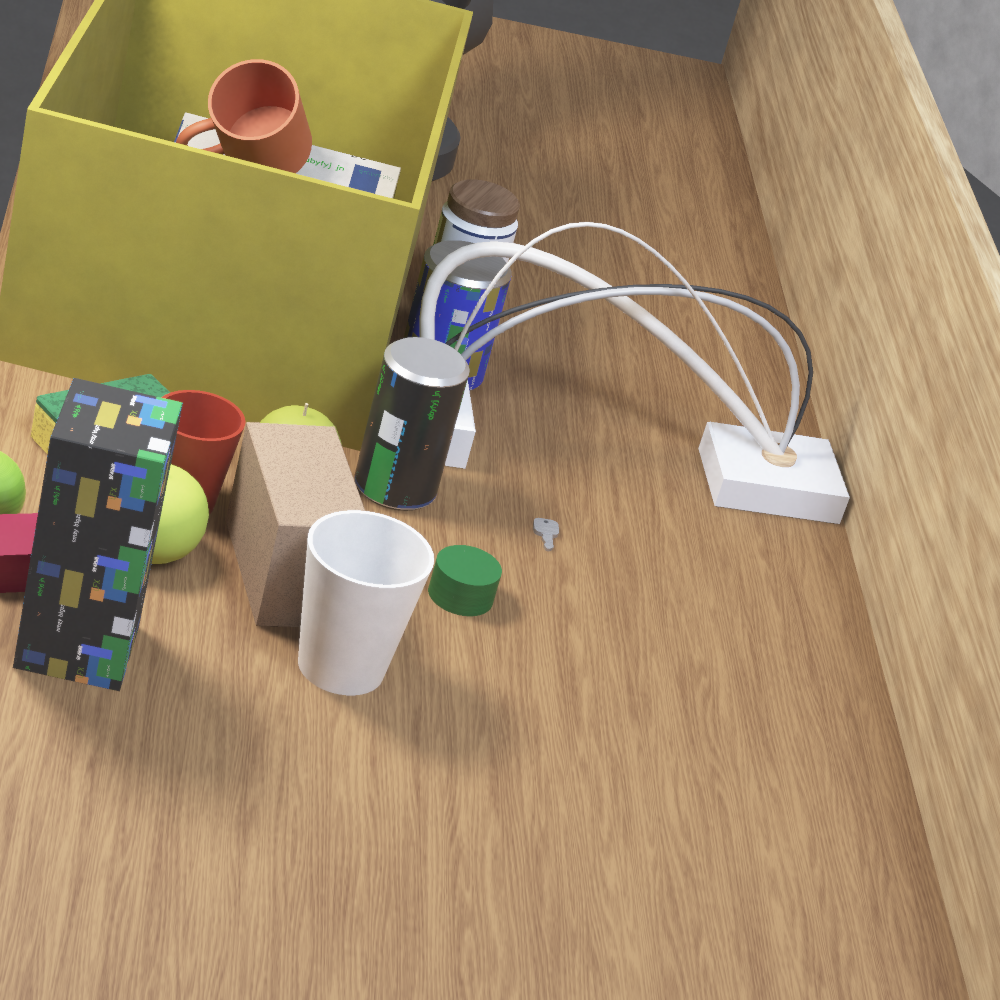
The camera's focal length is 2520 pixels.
Tell me how far it is between the box at (284,510) and the can at (411,423).
(A) 0.09 metres
(B) 0.18 metres
-> B
Not the pixel distance, the real one: how far is the surface at (456,35) from the cup at (355,611)?
(A) 0.73 metres
(B) 1.06 metres
-> A
Tell me the distance between the surface at (550,494) and the surface at (437,169).
(A) 0.35 metres
(B) 0.52 metres
-> B
Tell me the distance from the camera to the surface at (326,676).
(A) 0.94 metres
(B) 1.73 metres
(C) 3.19 metres
-> B
What's the depth to the cup at (355,611)?
(A) 1.69 metres
(B) 0.87 metres
(C) 6.32 metres
(D) 3.27 metres
-> A
